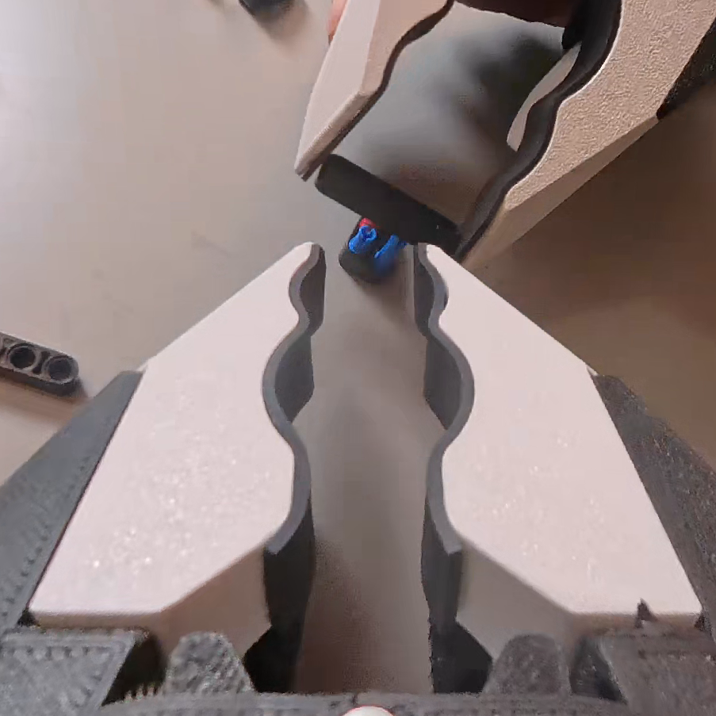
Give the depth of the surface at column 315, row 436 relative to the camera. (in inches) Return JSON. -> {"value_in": 6.6}
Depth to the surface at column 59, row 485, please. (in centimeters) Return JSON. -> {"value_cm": 7.9}
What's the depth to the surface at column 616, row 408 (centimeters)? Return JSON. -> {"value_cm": 8.9}
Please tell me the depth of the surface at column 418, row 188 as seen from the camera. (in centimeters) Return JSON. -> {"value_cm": 20.8}
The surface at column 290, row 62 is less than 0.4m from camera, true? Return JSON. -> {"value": true}
